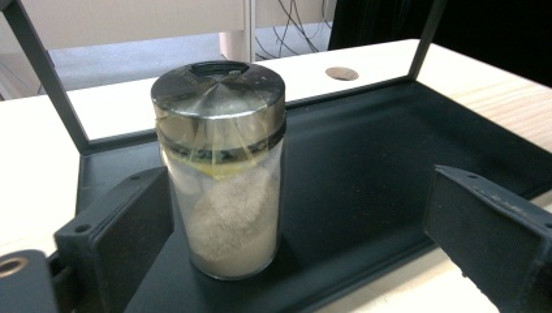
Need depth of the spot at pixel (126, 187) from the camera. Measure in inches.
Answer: 3.1in
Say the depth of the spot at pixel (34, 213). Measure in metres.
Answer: 0.232m
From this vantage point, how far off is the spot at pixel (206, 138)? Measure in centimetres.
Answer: 12.5cm
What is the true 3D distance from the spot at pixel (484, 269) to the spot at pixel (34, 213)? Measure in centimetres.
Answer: 30.1cm
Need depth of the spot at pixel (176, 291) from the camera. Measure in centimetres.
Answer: 18.2cm
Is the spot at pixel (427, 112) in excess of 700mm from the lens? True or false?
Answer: false
